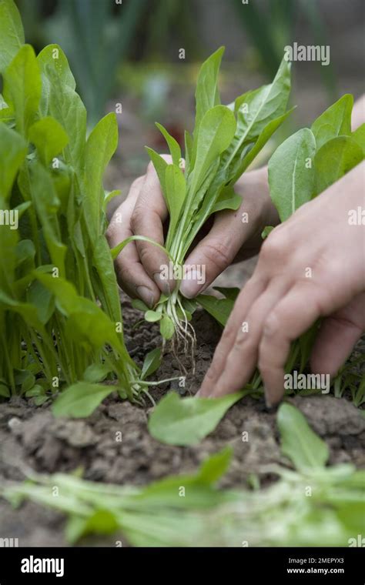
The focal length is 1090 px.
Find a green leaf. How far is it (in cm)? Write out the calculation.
Pixel: (98, 166)
Opposite edges: (90, 234), (107, 114)
Span in pixels = sqrt((107 - 90)^2 + (234 - 114)^2) = 121 px
Real span ≈ 6.2 cm
Distance = focal length * real span / span in pixels = 1090 * 6.2 / 121 = 55.9 cm
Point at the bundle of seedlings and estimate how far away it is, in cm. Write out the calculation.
Pixel: (208, 176)
Opposite edges: (162, 335), (284, 61)
Span in pixels = sqrt((284 - 162)^2 + (335 - 61)^2) = 300 px
Real span ≈ 16.4 cm
Distance = focal length * real span / span in pixels = 1090 * 16.4 / 300 = 59.6 cm
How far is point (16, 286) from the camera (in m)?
0.529
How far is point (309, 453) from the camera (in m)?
0.493
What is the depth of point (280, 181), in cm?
56.8
